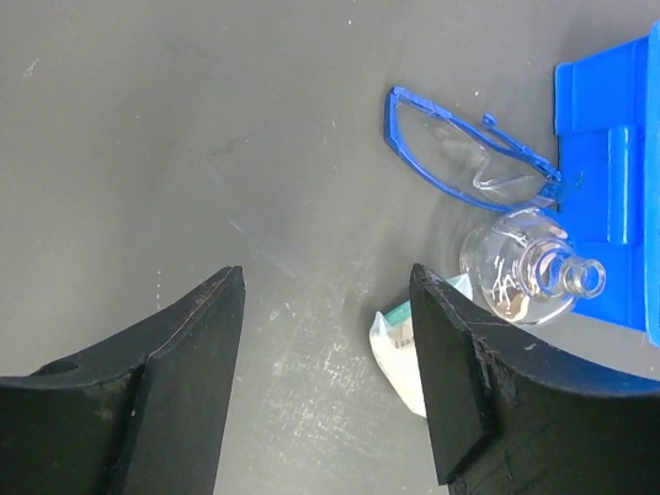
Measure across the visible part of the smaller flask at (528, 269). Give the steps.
Real size ~ 7.8 cm
Edge pixels: (483, 224), (569, 310)
Apparent size = sqrt((569 - 483)**2 + (310 - 224)**2) = 122 px
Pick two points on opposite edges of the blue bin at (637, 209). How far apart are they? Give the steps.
Real size ~ 18.1 cm
Edge pixels: (632, 42), (632, 328)
Apparent size = 328 - 42 = 286 px
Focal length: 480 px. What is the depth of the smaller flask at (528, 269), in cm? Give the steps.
Depth = focal length * real size / apparent size = 480 * 7.8 / 122 = 30.7 cm
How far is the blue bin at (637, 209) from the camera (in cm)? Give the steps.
Depth = focal length * real size / apparent size = 480 * 18.1 / 286 = 30.4 cm
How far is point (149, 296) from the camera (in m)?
0.282
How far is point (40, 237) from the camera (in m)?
0.264
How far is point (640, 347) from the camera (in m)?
0.397
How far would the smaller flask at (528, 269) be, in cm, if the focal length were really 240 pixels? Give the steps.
Depth = focal length * real size / apparent size = 240 * 7.8 / 122 = 15.3 cm
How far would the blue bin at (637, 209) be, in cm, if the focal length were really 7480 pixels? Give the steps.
Depth = focal length * real size / apparent size = 7480 * 18.1 / 286 = 473.4 cm
